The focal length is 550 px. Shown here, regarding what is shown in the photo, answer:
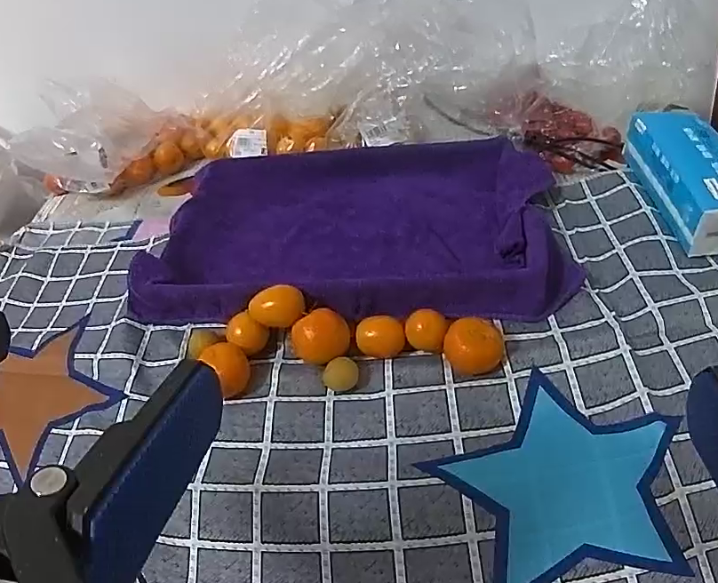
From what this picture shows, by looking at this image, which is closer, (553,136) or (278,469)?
(278,469)

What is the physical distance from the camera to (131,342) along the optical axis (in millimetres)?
445

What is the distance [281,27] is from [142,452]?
0.58 m

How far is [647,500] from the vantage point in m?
0.28

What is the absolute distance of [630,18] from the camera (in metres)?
0.51

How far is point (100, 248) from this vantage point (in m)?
0.56

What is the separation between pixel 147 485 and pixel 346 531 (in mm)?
247

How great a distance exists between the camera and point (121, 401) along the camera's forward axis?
1.322 ft

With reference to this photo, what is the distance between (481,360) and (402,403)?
0.06m

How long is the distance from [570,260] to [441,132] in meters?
0.23

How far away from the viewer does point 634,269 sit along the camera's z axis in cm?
40.9

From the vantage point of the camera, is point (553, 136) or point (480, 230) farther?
point (553, 136)

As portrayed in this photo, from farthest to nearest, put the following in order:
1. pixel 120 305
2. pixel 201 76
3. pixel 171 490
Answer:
pixel 201 76, pixel 120 305, pixel 171 490

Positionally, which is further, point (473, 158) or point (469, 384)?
point (473, 158)

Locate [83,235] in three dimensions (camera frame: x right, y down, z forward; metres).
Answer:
(-0.325, -0.054, 0.583)

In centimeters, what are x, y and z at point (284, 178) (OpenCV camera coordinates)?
(-8.1, -11.9, 57.9)

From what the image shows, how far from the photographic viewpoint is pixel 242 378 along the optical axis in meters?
0.40

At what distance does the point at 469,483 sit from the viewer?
1.038ft

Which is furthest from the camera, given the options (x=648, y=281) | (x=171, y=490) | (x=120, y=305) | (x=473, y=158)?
(x=473, y=158)

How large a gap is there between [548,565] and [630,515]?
0.06 metres

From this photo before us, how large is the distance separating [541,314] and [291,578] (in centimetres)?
26.4

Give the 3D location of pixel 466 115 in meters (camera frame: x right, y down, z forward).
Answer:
(0.112, -0.187, 0.555)

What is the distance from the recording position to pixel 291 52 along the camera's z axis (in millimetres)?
594
